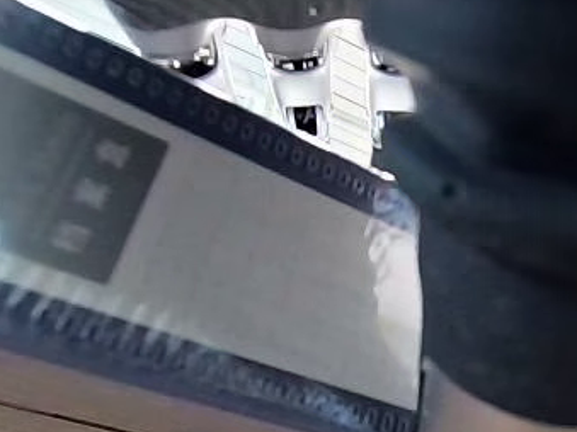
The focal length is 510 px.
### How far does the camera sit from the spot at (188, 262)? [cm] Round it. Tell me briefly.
9 cm.

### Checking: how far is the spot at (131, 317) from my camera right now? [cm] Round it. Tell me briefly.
Estimated at 8 cm.

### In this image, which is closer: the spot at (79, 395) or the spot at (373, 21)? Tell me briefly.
The spot at (373, 21), it seems.

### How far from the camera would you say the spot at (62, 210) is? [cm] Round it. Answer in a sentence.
It's roughly 9 cm from the lens.

